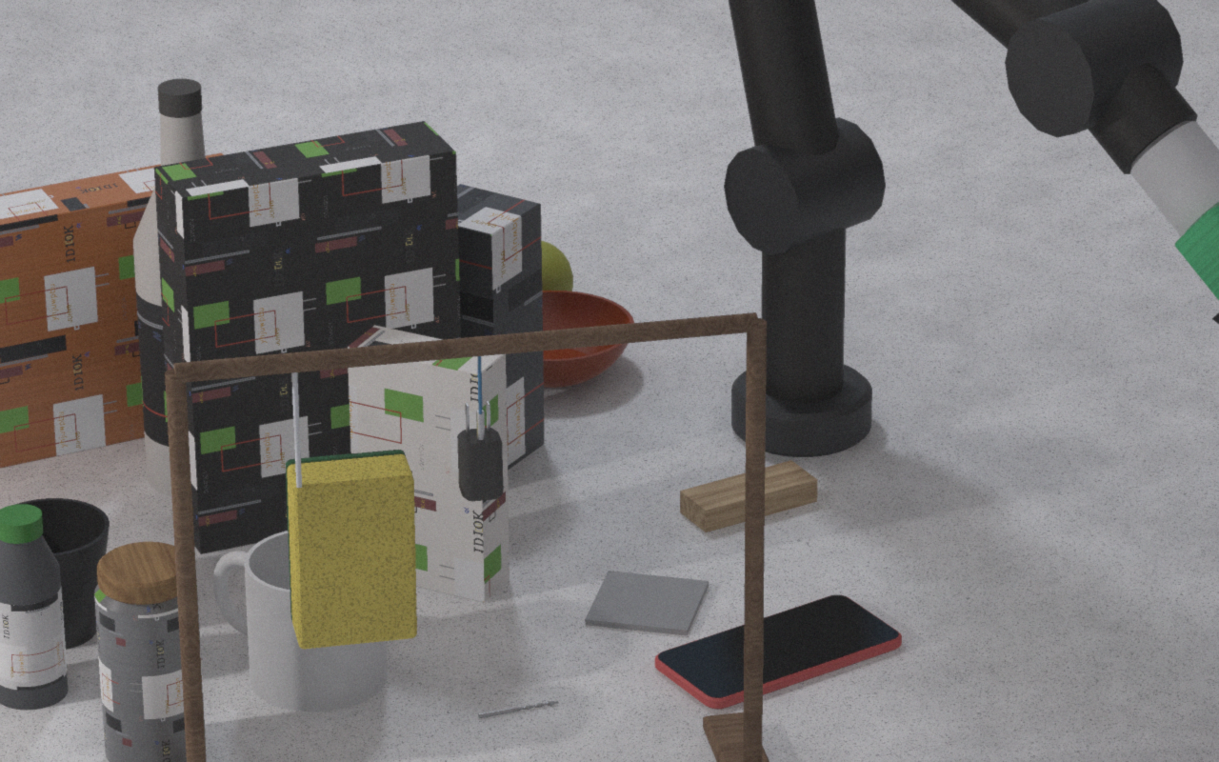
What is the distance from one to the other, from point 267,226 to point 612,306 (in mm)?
431

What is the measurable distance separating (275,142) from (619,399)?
571 millimetres

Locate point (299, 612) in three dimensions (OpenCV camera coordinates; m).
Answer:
(-0.187, 0.140, 2.674)

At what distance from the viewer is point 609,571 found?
3.044m

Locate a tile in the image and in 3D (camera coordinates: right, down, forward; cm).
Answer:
[647, 603], at (2.5, 15.1, 300.3)

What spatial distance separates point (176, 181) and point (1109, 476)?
707 mm

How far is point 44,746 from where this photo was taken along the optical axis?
2.847 metres

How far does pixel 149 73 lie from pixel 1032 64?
1.224 metres

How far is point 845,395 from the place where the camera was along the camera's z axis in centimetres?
321.7

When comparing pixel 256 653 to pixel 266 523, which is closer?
pixel 256 653

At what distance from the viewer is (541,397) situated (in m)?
3.207

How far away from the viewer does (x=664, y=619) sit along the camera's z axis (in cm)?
298.3

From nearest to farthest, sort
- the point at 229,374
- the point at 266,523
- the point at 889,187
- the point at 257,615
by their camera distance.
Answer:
1. the point at 229,374
2. the point at 257,615
3. the point at 266,523
4. the point at 889,187

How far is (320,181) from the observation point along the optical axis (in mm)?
2997

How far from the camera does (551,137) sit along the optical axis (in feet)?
12.276

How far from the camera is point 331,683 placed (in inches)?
113.26

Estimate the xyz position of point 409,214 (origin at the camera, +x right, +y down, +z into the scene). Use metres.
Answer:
(-0.137, -0.114, 3.035)

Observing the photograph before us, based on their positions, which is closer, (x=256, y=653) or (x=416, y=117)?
(x=256, y=653)

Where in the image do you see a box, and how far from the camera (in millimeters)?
(295, 288), 3023 millimeters
